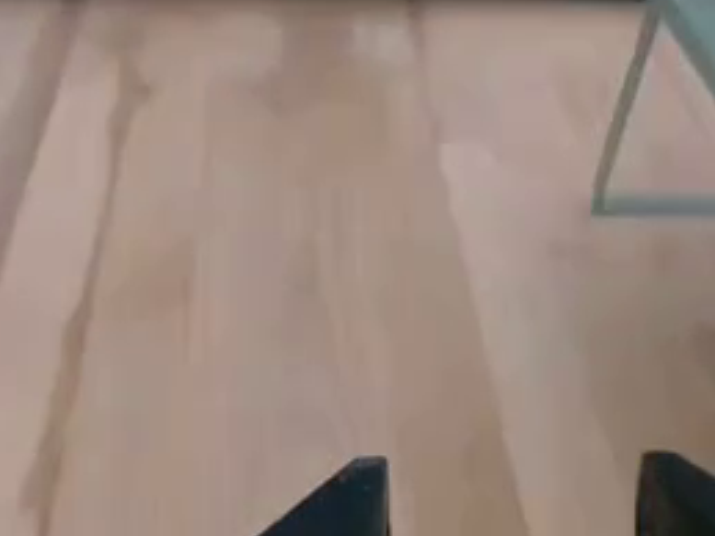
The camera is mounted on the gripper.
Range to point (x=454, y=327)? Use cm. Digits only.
44.0
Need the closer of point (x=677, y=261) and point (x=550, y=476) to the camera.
point (x=550, y=476)
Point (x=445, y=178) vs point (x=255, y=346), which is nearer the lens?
point (x=255, y=346)
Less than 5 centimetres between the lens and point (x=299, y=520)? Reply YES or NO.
NO
